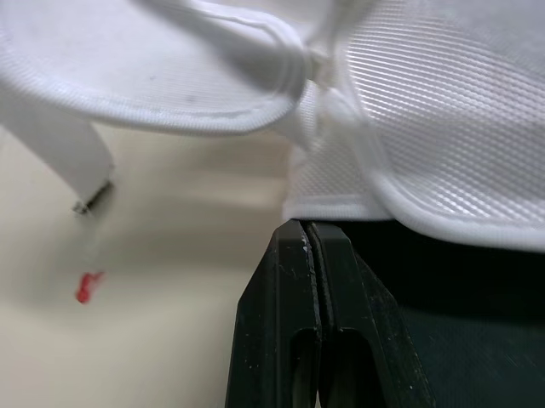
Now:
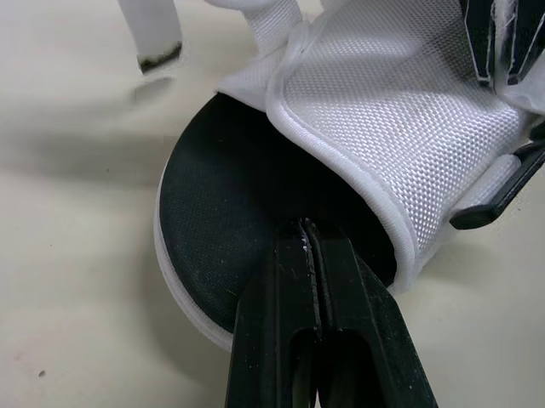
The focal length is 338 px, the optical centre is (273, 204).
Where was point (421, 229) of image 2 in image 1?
out of view
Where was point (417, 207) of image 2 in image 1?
out of view
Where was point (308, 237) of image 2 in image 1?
on the gripper
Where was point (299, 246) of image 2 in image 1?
on the gripper
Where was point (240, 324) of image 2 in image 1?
on the gripper
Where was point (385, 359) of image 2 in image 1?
on the gripper
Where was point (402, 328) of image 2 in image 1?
on the gripper
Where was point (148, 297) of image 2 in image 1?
hidden
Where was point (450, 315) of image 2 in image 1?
out of view
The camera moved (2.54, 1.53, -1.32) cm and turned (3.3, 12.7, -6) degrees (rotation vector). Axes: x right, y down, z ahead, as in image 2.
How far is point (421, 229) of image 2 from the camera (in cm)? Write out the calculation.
In image 1: out of view, so can't triangulate
Estimated depth: about 8.7 cm
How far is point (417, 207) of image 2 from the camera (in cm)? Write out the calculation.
In image 1: out of view, so can't triangulate
Estimated depth: about 8.6 cm
